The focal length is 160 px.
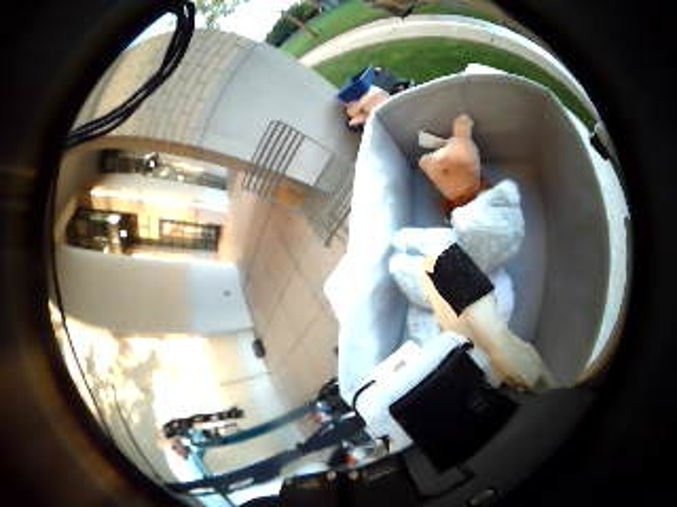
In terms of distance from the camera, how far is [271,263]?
2.32 meters

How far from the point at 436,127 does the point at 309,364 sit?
209.6 centimetres

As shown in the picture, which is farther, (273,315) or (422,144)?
(273,315)

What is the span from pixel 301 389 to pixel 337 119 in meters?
2.99

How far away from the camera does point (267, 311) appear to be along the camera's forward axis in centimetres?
233.2

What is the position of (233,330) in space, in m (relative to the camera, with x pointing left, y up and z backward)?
(1.977, -1.545, -2.506)

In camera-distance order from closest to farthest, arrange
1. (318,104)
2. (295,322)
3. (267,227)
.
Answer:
(318,104) < (295,322) < (267,227)

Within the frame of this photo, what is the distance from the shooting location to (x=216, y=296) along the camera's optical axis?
2.81 metres

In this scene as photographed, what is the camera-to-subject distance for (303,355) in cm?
166.1

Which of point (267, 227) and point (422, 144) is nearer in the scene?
point (422, 144)

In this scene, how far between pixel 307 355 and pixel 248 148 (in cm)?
204.9

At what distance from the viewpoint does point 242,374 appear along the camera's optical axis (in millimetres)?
1974

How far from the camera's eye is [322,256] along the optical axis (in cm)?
156.6

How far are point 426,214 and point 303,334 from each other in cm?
185.3

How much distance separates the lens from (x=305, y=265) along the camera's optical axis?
173.6 cm

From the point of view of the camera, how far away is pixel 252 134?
82.4 centimetres

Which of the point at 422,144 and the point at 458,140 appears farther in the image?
the point at 422,144

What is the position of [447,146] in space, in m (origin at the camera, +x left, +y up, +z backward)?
(-0.122, 0.114, -0.136)

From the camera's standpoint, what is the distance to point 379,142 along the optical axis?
16.5 centimetres

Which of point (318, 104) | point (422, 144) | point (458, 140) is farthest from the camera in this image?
point (318, 104)

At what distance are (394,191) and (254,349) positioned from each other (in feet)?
10.74

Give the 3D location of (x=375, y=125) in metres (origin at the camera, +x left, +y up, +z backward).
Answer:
(-0.044, 0.145, -0.155)

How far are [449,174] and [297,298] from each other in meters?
1.88
